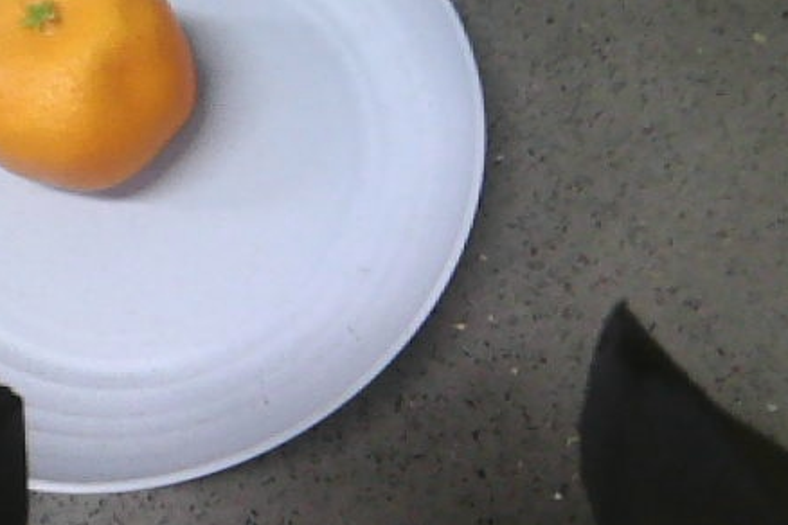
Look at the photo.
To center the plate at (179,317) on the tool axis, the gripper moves 3.5 centimeters to the left and 6.8 centimeters down.
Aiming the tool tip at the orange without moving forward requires 6.3 centimeters to the left and 1.6 centimeters up.
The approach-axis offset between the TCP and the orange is 14.8 centimeters.
